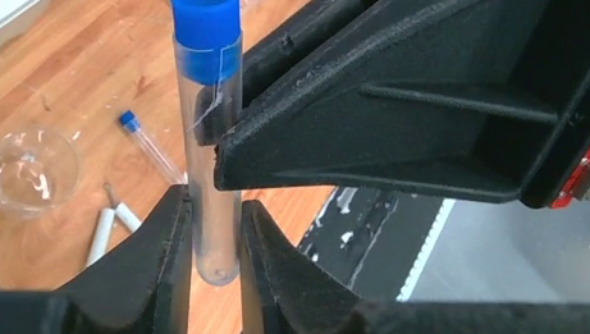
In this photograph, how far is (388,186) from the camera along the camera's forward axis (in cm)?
13.4

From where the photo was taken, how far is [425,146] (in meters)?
0.138

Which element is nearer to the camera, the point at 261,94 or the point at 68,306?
the point at 68,306

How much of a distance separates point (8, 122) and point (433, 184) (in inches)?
14.30

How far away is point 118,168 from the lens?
1.439ft

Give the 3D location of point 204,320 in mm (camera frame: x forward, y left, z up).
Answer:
(452, 75, -125)

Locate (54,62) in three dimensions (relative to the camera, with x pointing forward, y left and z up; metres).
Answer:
(0.428, 0.197, 0.086)

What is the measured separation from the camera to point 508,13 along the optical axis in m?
0.123

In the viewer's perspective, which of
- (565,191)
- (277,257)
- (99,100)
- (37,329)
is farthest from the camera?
(99,100)

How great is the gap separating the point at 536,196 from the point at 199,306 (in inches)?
13.94

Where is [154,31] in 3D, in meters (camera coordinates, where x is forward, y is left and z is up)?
(0.487, 0.129, 0.124)

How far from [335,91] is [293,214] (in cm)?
41.7

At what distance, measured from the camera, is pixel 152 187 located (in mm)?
453

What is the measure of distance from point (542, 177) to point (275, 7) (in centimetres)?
47.3

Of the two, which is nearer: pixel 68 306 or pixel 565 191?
pixel 68 306

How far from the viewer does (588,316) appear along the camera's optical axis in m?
0.036

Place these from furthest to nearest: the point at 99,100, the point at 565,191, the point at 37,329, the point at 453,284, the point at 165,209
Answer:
the point at 453,284
the point at 99,100
the point at 565,191
the point at 165,209
the point at 37,329

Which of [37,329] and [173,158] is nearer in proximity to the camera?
[37,329]

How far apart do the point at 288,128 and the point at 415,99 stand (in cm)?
2.9

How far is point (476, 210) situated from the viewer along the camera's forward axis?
0.670m

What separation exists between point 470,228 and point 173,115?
36.7cm

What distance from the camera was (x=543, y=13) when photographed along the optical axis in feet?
0.422

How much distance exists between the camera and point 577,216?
2.560 feet
